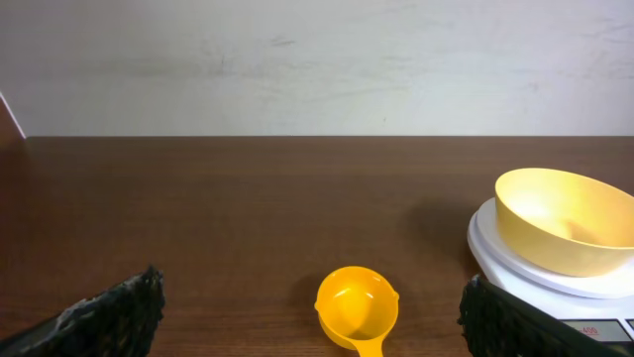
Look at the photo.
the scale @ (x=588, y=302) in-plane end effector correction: right 23 cm, then down 14 cm
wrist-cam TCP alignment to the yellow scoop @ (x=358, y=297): right 4 cm, then down 14 cm
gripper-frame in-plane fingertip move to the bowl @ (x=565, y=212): right 26 cm, then down 10 cm
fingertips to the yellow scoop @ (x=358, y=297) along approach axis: 13 cm
